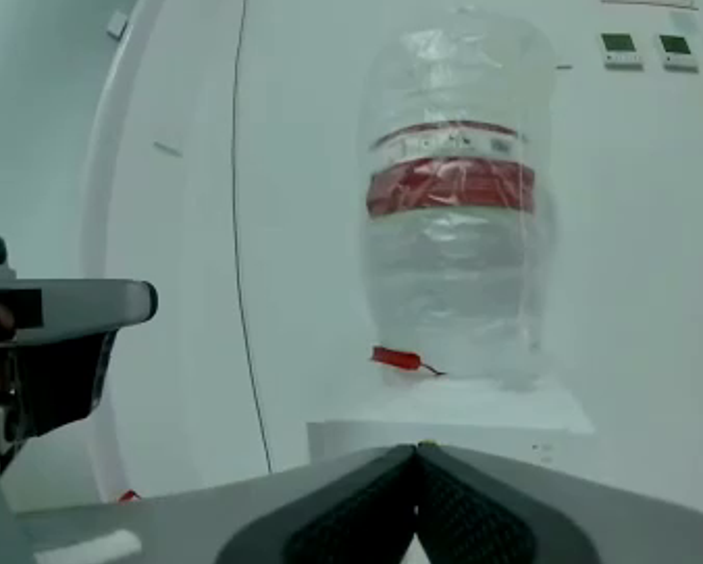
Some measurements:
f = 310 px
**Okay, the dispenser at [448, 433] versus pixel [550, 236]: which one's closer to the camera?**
The dispenser at [448, 433] is nearer the lens.

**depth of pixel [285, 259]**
Estimated at 0.708 m.

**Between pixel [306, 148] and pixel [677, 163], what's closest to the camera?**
Pixel [677, 163].

